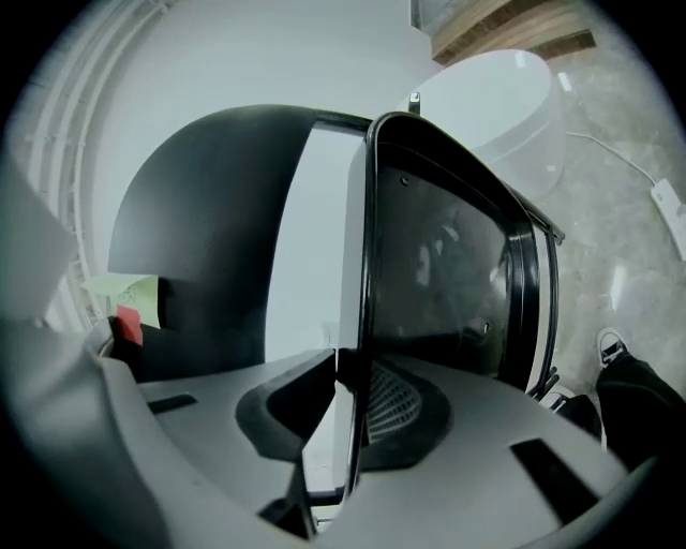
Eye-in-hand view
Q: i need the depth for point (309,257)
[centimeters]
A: about 86.9 cm
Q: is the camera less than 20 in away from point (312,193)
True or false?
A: false
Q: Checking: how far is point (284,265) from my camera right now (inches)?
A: about 33.7 in
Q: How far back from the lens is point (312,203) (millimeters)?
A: about 789 mm
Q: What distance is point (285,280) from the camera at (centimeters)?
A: about 88.0 cm
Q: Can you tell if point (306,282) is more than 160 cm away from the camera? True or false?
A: false
